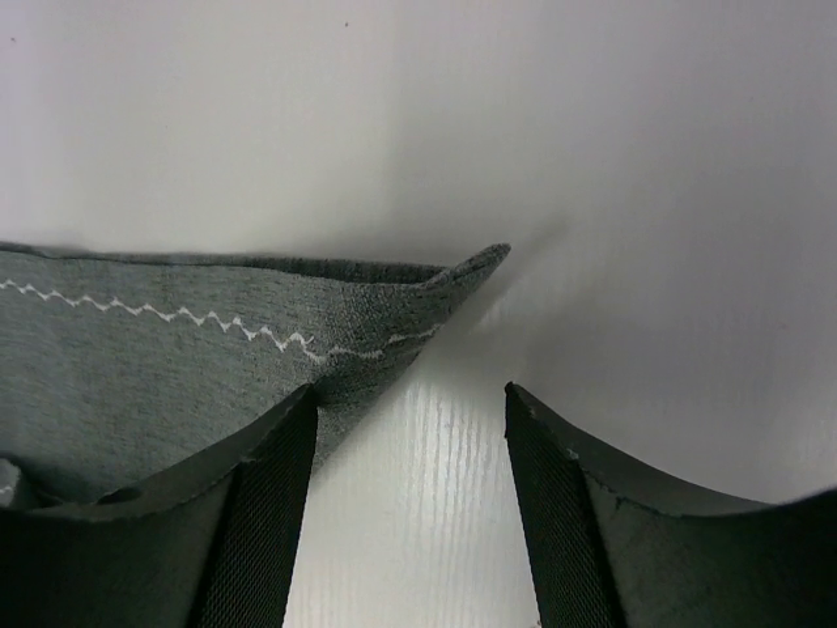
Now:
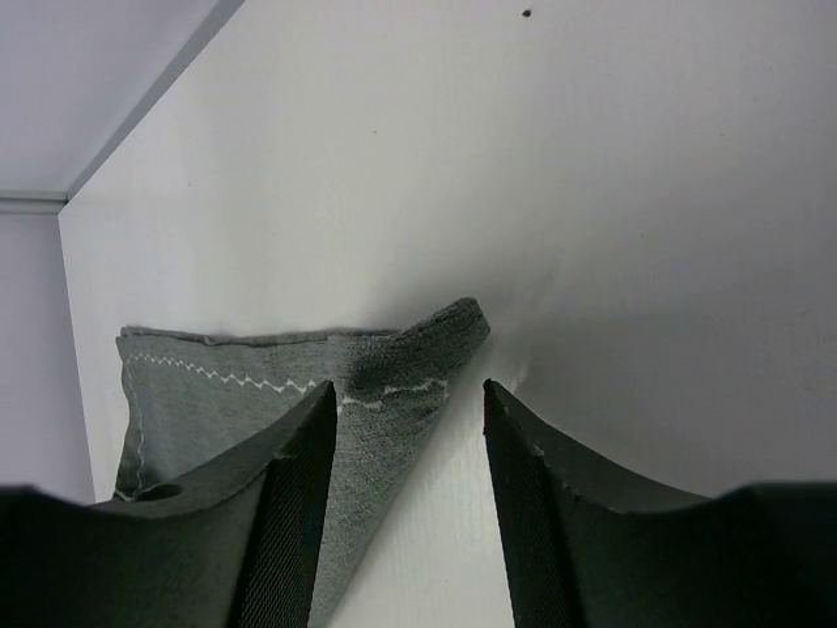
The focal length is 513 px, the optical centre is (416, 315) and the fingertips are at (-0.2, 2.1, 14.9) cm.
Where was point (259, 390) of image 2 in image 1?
[134, 317]
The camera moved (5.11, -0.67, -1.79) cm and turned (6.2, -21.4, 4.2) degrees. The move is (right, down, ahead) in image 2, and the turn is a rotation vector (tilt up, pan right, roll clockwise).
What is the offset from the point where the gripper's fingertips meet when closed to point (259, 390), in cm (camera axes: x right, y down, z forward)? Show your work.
Same point in image 1: (134, 317)
Lens distortion: small
Without the rotation = (134, 317) rotated by (-6.2, 21.4, -4.2) degrees = (351, 382)
Shift in x = 351 - 259 = 92 px
Pixels from centre = 351 - 416 = -65 px
Depth = (focal length × move right - pixels from centre × move ahead) / shift = (513 × 5.11 - (-65) × (-1.79)) / 92 = (2621.43 - 116.35) / 92 = 2505.08 / 92 = 27.2 cm
Right of the camera = (x - centre x) × depth / focal length = (259 - 416) × 27.2 / 513 = -8.3 cm
Down from the camera = (y - centre y) × depth / focal length = (390 - 315) × 27.2 / 513 = 4.0 cm
From the fingertips = (right, down, depth) - fingertips = (-8.3, 4.0, 27.2) - (-0.2, 2.1, 14.9) = (-8.1, 1.9, 12.3) cm
Would closing now pinch that exact spot? no
